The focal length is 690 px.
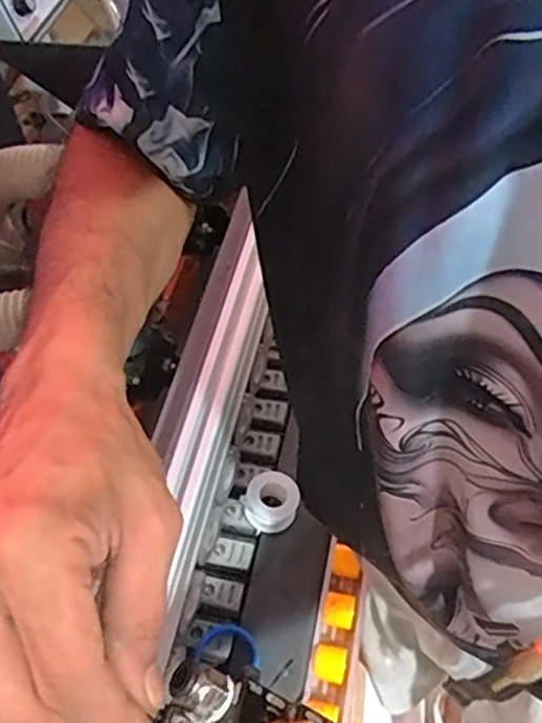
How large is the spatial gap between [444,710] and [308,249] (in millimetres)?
887

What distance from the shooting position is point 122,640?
0.238 metres

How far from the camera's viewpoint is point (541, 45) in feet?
0.624

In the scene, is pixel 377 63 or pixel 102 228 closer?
pixel 377 63

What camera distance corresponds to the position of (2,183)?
807mm

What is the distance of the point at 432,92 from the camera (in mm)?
220

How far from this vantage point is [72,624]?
0.213m

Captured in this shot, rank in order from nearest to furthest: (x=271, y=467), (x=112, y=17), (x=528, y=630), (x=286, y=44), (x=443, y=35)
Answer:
(x=443, y=35) → (x=286, y=44) → (x=528, y=630) → (x=271, y=467) → (x=112, y=17)

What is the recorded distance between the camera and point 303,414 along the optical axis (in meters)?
0.714

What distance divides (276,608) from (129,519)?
1.299 ft

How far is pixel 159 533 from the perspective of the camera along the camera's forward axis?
0.248 m

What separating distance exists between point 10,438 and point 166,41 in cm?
20.3

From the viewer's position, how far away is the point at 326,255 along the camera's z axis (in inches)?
27.70

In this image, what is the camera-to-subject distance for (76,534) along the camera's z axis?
0.221 m

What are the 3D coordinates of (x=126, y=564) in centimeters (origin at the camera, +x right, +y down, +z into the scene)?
(-5.1, 7.2, 24.4)

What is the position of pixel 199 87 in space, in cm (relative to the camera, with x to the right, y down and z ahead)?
(-3.5, -13.4, 34.1)

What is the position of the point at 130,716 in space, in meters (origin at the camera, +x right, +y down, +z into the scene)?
(-0.047, 0.118, 0.229)

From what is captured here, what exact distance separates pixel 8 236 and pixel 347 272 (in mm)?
409

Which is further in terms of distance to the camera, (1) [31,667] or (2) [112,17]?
(2) [112,17]

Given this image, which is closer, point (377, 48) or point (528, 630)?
point (377, 48)

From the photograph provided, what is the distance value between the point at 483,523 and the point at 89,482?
0.209 metres

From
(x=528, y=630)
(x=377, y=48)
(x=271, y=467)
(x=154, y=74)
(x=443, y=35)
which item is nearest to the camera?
(x=443, y=35)

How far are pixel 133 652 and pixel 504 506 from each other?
191 mm
